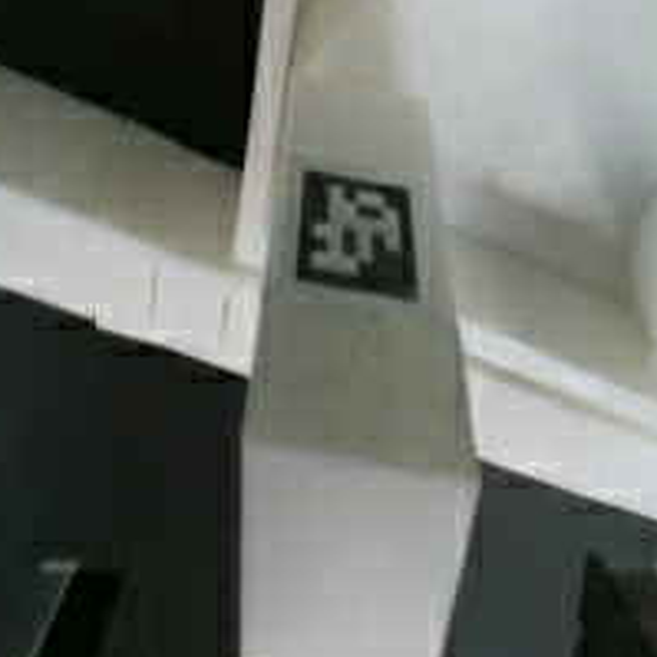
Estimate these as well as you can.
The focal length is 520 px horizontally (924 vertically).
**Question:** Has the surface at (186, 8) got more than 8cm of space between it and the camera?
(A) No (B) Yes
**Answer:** (B) Yes

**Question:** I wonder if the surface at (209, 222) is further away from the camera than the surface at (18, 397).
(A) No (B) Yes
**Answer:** (A) No

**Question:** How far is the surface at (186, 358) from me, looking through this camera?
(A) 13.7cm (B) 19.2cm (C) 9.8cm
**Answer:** (B) 19.2cm

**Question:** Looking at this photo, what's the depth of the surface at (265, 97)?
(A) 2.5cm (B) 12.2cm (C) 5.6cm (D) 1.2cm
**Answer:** (B) 12.2cm

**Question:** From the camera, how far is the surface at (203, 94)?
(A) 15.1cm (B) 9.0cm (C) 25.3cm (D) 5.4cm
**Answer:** (A) 15.1cm

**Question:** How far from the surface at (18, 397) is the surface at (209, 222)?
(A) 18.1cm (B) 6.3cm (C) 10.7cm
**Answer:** (C) 10.7cm

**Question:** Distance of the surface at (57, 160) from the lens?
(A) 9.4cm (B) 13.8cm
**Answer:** (B) 13.8cm

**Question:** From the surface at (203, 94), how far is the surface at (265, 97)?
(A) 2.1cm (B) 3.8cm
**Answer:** (B) 3.8cm

